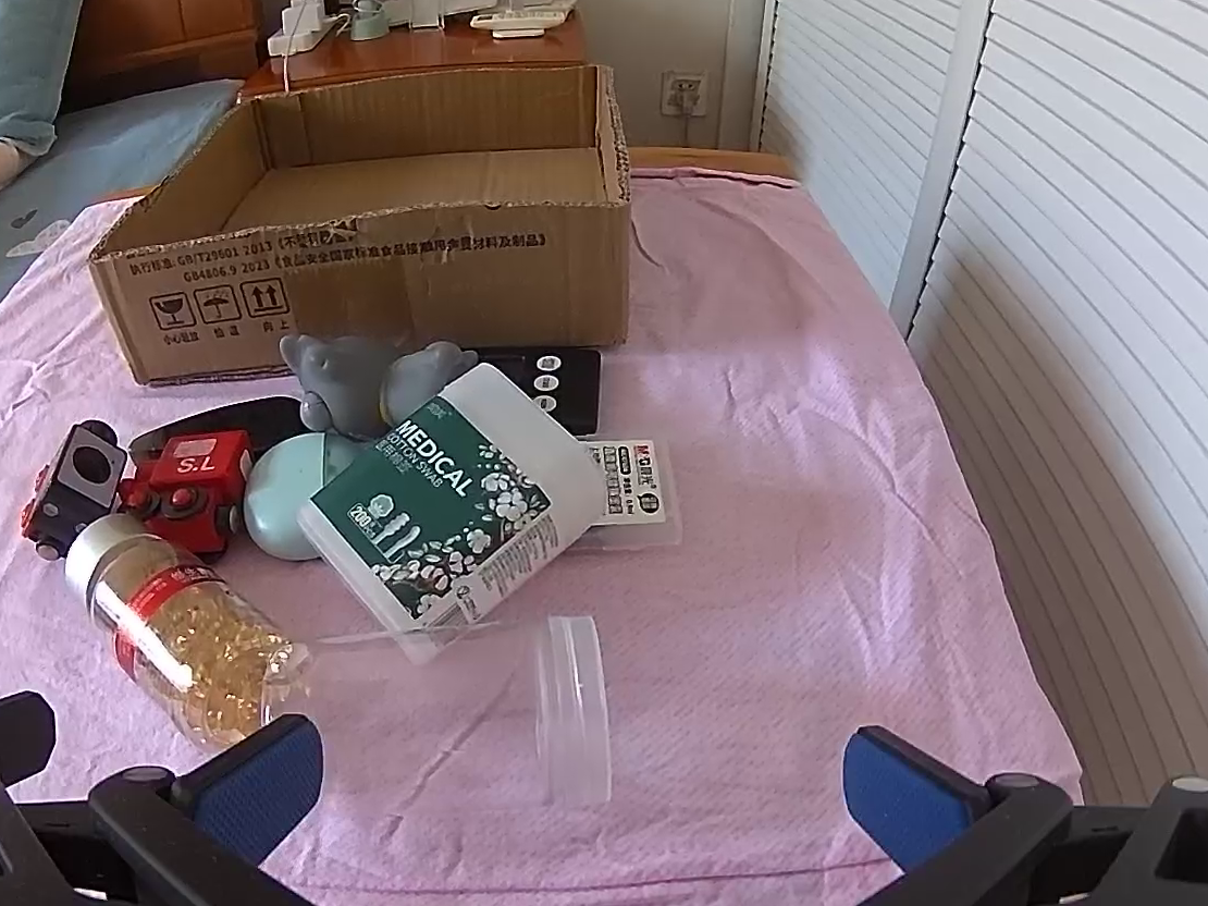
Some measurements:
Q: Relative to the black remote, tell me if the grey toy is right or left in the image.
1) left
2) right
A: 1)
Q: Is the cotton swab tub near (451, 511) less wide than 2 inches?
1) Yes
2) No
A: 2)
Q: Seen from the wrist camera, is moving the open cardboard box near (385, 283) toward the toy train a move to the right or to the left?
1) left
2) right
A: 1)
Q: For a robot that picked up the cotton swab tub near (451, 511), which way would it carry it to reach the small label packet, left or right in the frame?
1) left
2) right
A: 2)
